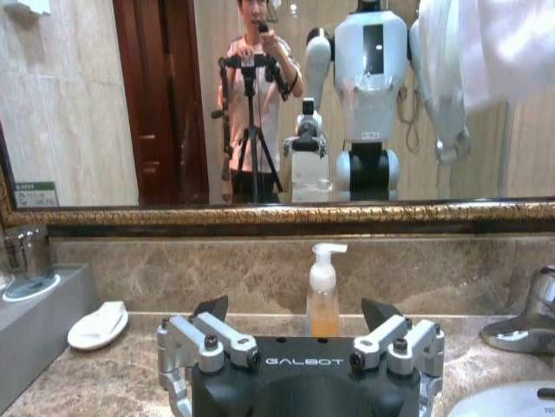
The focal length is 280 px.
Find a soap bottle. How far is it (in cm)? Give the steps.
Pixel: (323, 303)
Endpoints: (308, 289), (336, 291)
Size in the image = sqrt((336 - 308)^2 + (291 - 289)^2) = 28 px
Physical size ≈ 4.3 cm
Depth = focal length * physical size / size in the image = 280 * 4.3 / 28 = 43.0 cm
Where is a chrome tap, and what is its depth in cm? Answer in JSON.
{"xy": [529, 334], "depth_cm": 45.3}
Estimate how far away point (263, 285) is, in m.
0.57
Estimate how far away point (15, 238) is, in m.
0.50
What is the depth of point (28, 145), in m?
0.74
